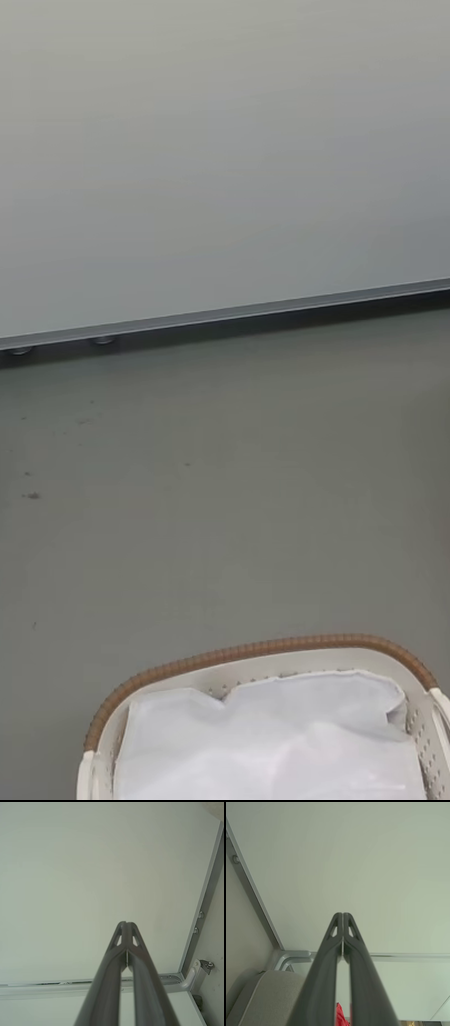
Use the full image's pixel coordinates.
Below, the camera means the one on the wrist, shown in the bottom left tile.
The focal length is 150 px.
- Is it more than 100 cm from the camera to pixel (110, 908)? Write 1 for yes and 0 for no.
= 0
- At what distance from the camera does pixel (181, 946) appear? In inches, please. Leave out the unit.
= 33
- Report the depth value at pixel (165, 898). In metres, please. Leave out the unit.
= 0.69
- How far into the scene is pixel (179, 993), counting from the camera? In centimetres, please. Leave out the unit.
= 80
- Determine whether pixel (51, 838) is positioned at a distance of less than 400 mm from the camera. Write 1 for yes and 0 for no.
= 0
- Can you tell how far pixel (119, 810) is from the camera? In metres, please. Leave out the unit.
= 0.53
